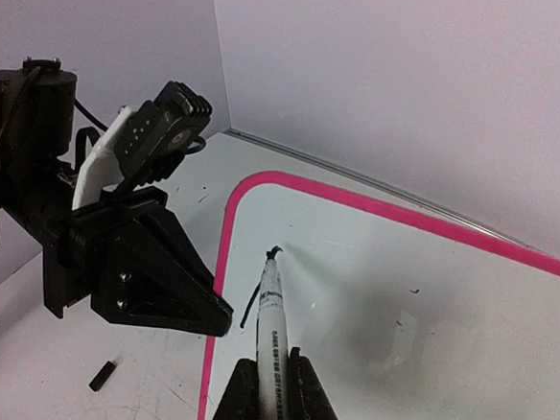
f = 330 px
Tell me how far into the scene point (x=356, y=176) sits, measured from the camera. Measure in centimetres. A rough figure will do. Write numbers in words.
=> Sixty-four centimetres
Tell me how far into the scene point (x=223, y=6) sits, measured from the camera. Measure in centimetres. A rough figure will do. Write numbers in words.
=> Sixty-one centimetres
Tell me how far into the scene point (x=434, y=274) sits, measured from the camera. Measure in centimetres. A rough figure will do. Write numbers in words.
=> Twelve centimetres
